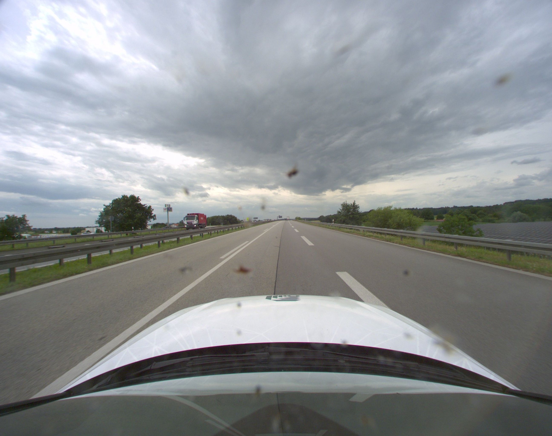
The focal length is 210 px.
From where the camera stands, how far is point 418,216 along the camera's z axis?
22384mm

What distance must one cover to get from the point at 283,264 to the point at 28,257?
6.65 meters

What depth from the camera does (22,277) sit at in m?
5.27

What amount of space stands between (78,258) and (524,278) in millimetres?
14047

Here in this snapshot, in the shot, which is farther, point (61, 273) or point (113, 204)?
point (113, 204)

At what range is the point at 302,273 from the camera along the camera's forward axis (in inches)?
217

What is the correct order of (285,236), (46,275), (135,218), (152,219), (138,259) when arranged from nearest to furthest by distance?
(46,275), (138,259), (285,236), (135,218), (152,219)

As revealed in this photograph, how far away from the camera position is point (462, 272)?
540 cm

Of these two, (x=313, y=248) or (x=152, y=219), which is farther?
(x=152, y=219)

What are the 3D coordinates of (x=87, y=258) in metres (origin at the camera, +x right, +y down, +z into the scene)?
(-7.68, 1.67, 8.25)

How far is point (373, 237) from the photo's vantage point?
1474cm

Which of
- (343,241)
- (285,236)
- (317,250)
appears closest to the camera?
(317,250)

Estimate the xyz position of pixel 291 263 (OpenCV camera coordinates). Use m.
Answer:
(0.39, 1.50, 6.67)

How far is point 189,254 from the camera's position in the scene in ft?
28.3

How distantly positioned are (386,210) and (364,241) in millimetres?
13787

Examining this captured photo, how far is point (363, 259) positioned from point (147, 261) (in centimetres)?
769

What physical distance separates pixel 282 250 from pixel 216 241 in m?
6.06

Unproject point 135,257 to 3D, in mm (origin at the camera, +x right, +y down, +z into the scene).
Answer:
(-5734, 1593, 8227)

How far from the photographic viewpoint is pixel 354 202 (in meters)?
42.5

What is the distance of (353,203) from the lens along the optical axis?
1674 inches

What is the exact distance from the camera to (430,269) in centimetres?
582

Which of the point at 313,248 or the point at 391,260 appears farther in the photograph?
the point at 313,248

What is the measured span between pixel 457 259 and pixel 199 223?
45.4 metres
